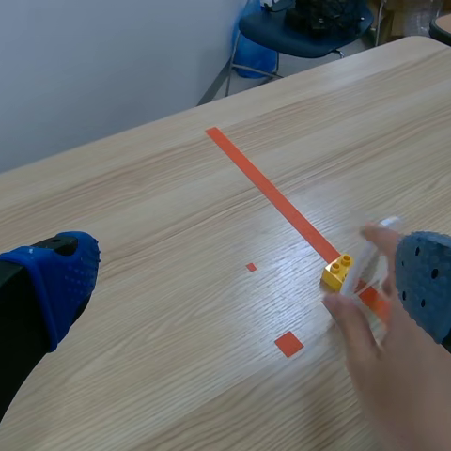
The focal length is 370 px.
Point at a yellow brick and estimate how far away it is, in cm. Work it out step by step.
Position in the image: (337, 272)
Opposite edges: (328, 287), (344, 253)
Apparent size = √((344 − 328)² + (287 − 253)²) = 38 px
Physical size ≈ 4.0 cm
Depth = focal length × physical size / apparent size = 370 × 4.0 / 38 = 38.9 cm
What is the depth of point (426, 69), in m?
0.656
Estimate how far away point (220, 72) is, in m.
1.825
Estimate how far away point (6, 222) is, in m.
0.437
